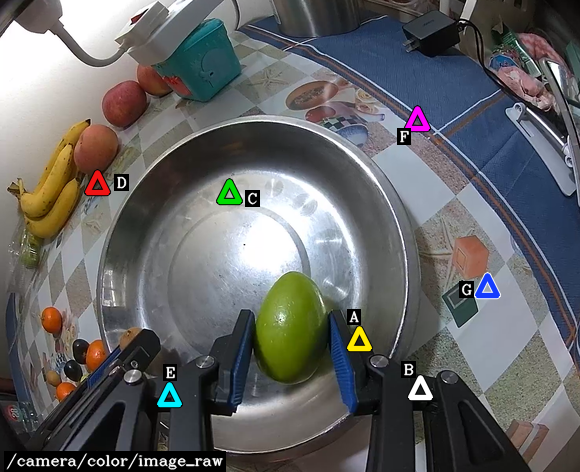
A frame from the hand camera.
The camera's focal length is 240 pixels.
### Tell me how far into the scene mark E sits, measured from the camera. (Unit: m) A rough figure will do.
0.06 metres

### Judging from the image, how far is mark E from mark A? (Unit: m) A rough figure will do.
0.08 metres

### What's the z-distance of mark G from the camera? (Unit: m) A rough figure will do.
0.12 metres

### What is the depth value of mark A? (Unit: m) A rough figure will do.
0.09 metres

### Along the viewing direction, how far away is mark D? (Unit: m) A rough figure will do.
0.26 metres

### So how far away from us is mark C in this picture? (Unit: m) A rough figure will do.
0.19 metres

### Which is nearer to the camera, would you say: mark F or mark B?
mark B

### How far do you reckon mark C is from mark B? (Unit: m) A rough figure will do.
0.18 metres

